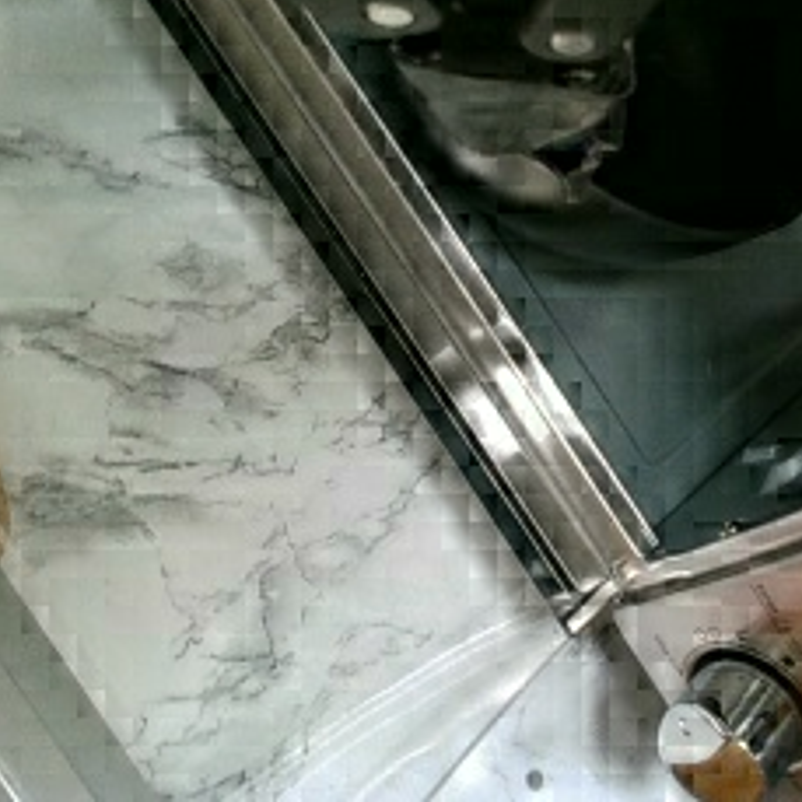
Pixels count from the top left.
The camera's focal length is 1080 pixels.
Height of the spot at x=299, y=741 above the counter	0.0 cm.
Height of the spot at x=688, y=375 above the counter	2.7 cm.
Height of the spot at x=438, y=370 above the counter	3.7 cm.
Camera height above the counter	29.9 cm.
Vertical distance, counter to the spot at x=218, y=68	3.1 cm.
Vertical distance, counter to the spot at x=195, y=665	0.0 cm.
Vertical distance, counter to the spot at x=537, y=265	3.2 cm.
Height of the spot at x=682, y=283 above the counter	2.6 cm.
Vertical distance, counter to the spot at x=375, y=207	4.0 cm.
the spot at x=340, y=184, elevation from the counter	3.8 cm.
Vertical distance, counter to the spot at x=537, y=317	3.2 cm.
